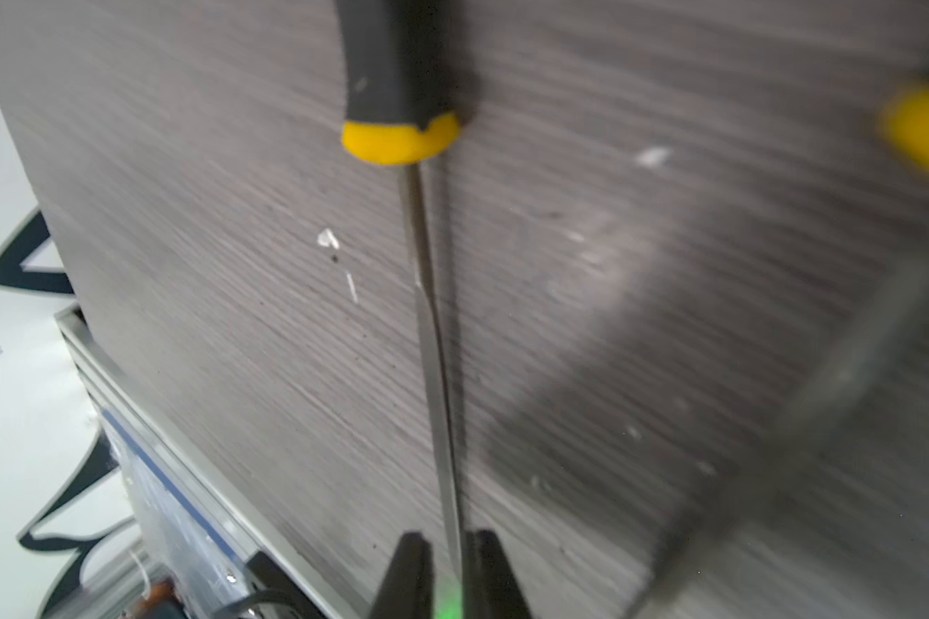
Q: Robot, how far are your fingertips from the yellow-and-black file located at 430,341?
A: Looks like 0.043 metres.
